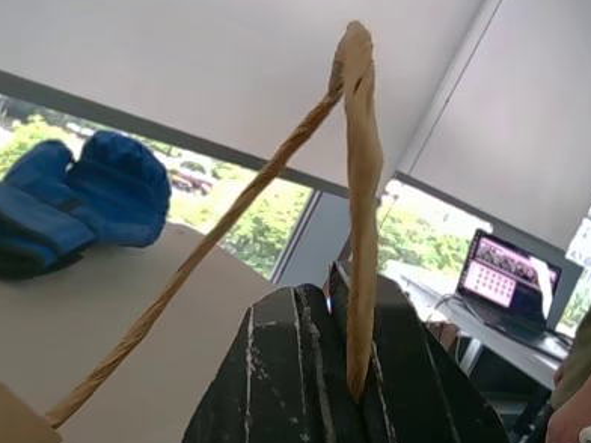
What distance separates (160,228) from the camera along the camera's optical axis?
2.305ft

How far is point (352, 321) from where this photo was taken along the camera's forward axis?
68 mm

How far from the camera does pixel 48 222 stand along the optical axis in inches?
20.41

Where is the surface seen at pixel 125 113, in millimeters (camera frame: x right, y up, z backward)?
(-268, 170, -940)

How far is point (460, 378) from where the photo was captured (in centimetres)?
6.6

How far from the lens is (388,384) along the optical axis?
0.063m

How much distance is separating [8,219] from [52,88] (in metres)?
0.399

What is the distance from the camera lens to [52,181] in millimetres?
594

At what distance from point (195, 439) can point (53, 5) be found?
844 mm

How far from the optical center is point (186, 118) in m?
1.027

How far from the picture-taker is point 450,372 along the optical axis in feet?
0.218

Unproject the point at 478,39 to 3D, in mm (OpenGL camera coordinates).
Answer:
(475, 472, -1609)

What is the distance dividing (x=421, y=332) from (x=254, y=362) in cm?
2.0

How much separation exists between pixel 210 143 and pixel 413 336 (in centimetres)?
105.0

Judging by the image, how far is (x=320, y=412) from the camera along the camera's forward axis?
0.204 ft

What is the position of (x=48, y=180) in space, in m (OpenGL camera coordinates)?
(-0.251, 0.042, -0.596)

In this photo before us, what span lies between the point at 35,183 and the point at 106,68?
1.166ft
